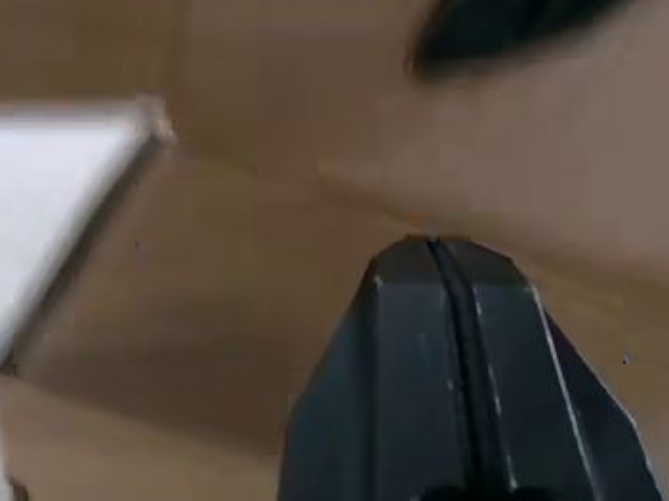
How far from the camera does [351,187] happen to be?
0.510 feet

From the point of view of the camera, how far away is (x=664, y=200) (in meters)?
0.155

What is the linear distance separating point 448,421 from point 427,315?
0.038ft

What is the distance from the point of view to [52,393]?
0.319ft

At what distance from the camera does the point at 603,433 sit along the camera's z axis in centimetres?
6.2

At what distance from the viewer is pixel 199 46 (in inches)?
5.77

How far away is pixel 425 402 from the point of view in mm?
62

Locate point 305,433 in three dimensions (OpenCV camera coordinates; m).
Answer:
(-0.002, 0.015, 0.064)

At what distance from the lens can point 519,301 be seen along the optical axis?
0.237 feet

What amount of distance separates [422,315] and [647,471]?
0.023 m

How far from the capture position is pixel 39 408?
0.100 metres

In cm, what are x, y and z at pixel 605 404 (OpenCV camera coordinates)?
(2.3, 1.3, 6.4)

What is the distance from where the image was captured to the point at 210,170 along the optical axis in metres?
0.144

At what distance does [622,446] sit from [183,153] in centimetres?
10.5

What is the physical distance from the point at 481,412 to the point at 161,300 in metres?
0.063

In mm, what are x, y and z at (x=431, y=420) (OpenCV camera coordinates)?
(8, 14, 60)
